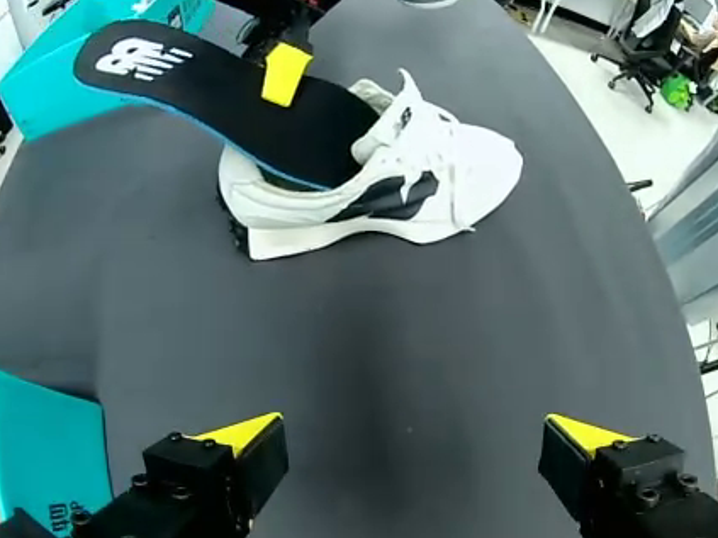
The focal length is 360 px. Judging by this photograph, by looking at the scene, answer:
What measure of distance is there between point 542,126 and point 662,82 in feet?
11.426

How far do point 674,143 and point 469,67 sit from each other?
2.716 meters

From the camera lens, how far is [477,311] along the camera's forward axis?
306 millimetres

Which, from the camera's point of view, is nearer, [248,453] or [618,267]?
[248,453]

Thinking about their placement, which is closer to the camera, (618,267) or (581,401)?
(581,401)

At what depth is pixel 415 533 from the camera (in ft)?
0.724

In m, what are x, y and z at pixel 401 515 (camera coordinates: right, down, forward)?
(0.026, 0.189, 0.228)

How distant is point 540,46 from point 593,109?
77.1 centimetres

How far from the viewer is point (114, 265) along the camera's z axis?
0.991 feet

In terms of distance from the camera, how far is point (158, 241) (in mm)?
317

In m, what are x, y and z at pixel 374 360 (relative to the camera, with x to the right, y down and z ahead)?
(0.011, 0.074, 0.282)

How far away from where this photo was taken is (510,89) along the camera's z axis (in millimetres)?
474

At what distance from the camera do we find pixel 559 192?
382 mm

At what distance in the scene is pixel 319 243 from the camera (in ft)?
1.040

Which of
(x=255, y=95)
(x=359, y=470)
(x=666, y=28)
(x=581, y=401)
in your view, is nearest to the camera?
(x=255, y=95)

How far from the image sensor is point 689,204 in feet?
1.619

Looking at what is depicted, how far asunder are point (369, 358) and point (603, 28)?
14.693ft

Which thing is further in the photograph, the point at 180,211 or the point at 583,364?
the point at 180,211

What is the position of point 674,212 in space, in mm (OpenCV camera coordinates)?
(678, -136, 551)

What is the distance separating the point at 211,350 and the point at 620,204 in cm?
51.3

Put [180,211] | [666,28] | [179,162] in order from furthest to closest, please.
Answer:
[666,28]
[179,162]
[180,211]

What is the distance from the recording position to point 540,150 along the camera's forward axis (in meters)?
0.414

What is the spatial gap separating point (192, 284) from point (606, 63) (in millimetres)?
3541
